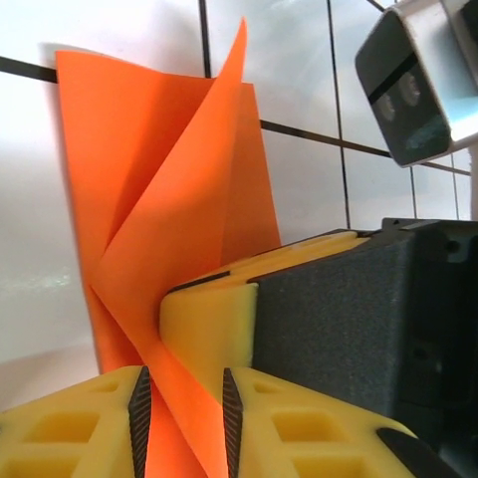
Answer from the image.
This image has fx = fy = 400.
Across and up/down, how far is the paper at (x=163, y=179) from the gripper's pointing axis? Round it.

left by 1 centimeter, up by 3 centimeters

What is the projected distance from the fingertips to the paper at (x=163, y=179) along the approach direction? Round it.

5 centimeters

